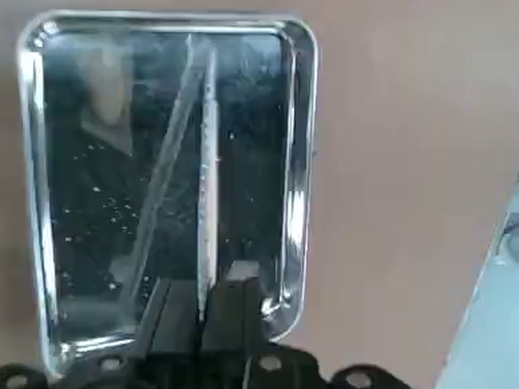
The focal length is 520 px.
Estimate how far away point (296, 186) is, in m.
0.425
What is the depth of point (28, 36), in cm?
33.0
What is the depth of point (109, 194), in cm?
37.4
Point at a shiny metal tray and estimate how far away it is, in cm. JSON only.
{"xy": [170, 120], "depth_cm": 37.7}
